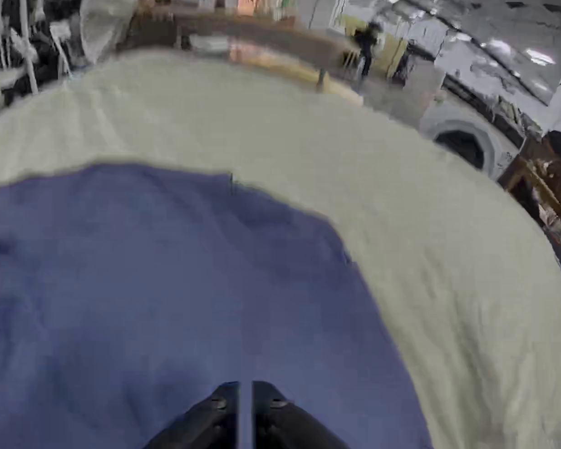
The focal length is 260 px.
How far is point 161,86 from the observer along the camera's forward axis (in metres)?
0.448

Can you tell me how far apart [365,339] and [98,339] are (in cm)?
21.1

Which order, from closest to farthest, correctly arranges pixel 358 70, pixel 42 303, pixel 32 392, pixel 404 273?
pixel 32 392 → pixel 42 303 → pixel 404 273 → pixel 358 70

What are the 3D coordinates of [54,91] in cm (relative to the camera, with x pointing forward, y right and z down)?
(36.6, -45.6, -31.7)

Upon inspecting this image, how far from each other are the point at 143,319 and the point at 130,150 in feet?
0.737

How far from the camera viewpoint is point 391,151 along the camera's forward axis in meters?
0.547

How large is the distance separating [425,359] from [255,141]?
346 mm

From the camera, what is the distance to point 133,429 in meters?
0.102

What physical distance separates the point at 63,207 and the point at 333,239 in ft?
0.917

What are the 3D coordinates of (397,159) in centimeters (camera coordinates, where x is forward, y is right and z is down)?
(52.9, 25.6, -14.7)

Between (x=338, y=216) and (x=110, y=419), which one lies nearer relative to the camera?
(x=110, y=419)

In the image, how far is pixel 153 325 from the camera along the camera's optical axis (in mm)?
152

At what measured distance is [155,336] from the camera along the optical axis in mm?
147

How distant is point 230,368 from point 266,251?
0.110 m

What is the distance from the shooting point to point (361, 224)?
0.312 meters

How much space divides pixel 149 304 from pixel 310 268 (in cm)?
14.2

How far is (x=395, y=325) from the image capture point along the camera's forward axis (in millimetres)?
226

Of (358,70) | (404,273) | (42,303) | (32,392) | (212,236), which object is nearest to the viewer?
(32,392)

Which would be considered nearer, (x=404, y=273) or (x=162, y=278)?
(x=162, y=278)

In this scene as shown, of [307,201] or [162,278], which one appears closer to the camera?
[162,278]

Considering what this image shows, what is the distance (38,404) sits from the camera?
0.083 m

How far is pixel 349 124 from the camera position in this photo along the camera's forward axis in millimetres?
579

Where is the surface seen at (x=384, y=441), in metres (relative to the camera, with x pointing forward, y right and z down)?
(0.140, 0.088, 0.158)
